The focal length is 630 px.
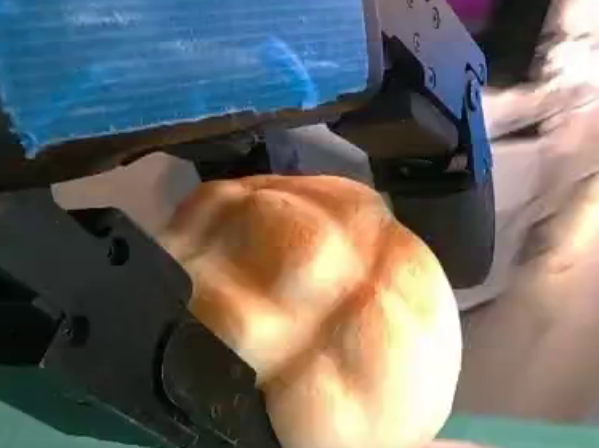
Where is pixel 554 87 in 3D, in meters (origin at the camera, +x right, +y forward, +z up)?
(0.679, 1.597, 0.364)

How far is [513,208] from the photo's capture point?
171.3 centimetres

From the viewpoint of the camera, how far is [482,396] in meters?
1.497

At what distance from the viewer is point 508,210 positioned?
1.690m

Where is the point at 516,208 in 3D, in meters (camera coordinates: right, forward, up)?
(0.613, 1.721, 0.043)

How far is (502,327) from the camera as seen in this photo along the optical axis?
178.7 centimetres

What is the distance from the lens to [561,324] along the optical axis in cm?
185.4

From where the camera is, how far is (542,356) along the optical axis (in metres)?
1.687

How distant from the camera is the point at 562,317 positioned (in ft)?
6.221

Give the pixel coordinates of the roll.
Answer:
[319,332]

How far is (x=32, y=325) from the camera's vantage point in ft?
0.253
